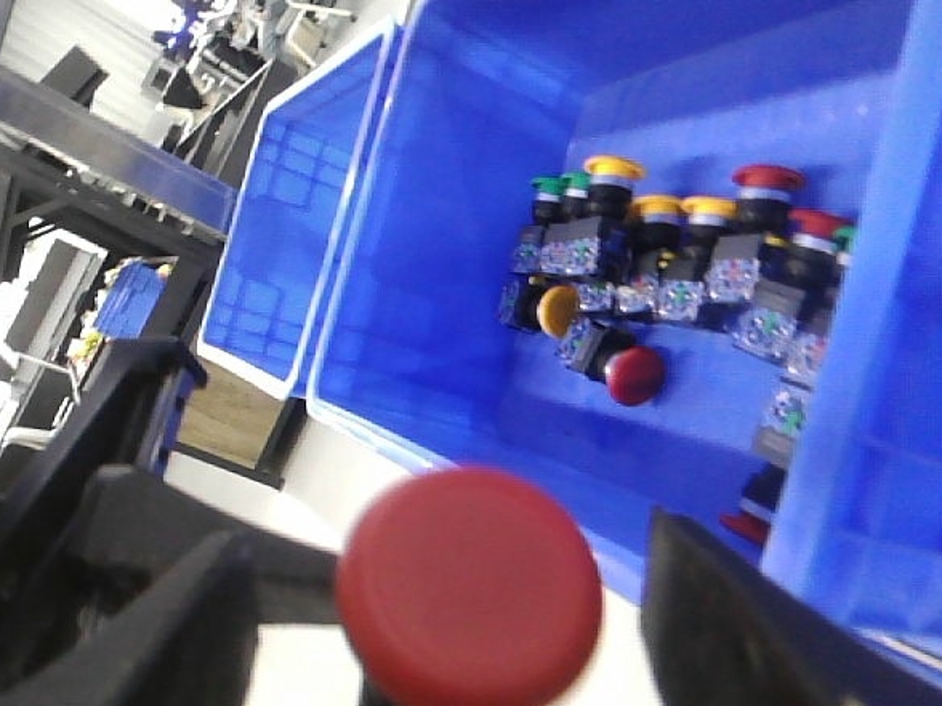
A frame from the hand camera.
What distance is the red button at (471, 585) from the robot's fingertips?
0.009 meters

